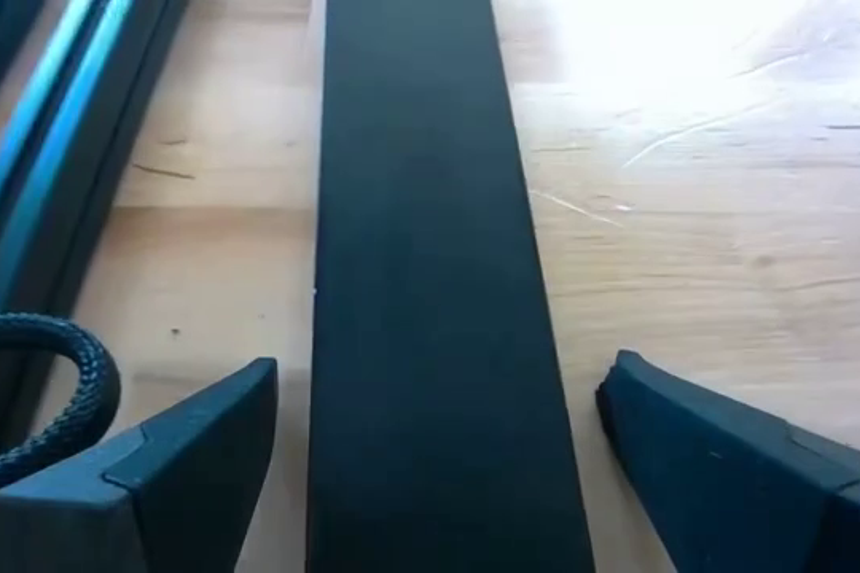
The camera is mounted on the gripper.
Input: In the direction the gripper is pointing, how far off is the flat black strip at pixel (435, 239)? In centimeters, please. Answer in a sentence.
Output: The fingertips would draw level with the flat black strip at pixel (435, 239) after a forward move of 1.3 cm.
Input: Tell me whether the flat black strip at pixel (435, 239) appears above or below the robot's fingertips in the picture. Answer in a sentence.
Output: The flat black strip at pixel (435, 239) appears above the robot's fingertips in the picture.
